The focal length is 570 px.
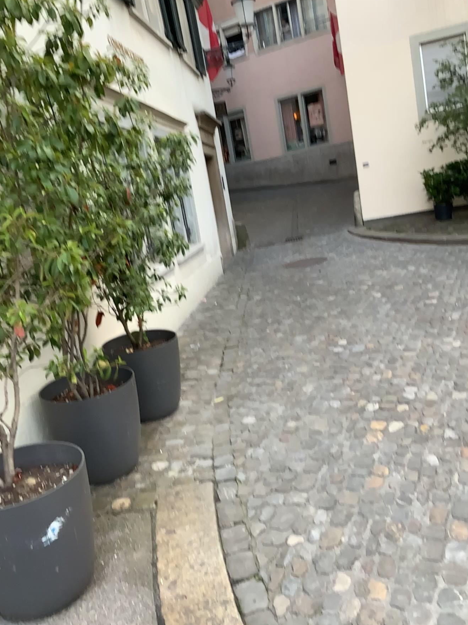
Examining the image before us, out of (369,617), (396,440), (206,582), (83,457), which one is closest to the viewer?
(369,617)

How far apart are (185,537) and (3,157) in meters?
1.81

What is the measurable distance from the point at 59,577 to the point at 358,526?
1252 millimetres

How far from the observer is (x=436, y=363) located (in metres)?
4.06

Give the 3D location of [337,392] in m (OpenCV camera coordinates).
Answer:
(0.70, 0.54, 3.88)

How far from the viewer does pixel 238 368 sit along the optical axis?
4702mm

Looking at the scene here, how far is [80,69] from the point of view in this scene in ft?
7.41

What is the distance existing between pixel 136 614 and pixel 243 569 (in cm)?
46

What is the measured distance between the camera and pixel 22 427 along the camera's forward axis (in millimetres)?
3276

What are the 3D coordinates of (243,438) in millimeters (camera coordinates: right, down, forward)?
(60, 766, 3485)

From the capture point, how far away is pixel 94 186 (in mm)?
2325

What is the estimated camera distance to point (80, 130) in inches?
94.4

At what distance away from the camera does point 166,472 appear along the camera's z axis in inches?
126

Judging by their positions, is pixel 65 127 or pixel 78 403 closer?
pixel 65 127

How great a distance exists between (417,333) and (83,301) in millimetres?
3088

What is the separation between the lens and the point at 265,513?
8.83 ft

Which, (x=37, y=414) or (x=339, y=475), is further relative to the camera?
(x=37, y=414)

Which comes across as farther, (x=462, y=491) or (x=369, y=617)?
(x=462, y=491)

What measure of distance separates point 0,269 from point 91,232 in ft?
1.33

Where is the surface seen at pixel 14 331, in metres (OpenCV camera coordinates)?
(-0.91, 0.08, 2.35)

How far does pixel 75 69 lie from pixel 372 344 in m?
3.20

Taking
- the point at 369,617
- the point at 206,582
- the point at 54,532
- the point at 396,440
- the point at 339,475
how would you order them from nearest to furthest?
the point at 369,617 < the point at 54,532 < the point at 206,582 < the point at 339,475 < the point at 396,440

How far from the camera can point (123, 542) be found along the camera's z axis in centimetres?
263
